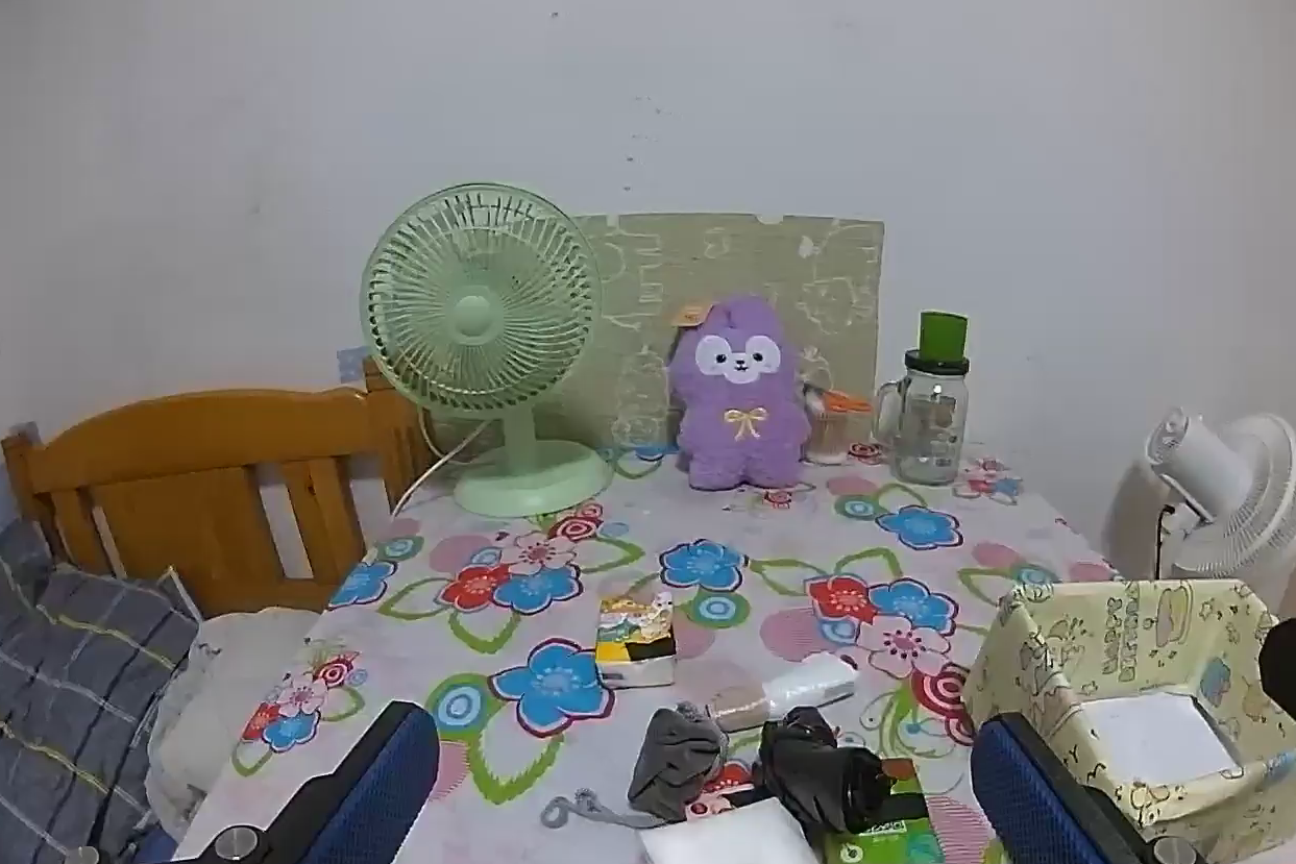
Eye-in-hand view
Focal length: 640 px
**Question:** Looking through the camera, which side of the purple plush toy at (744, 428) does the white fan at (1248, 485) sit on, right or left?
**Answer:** Right.

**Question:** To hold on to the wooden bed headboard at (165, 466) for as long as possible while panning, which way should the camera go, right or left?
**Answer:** Left.

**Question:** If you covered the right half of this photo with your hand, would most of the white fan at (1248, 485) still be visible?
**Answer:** No.

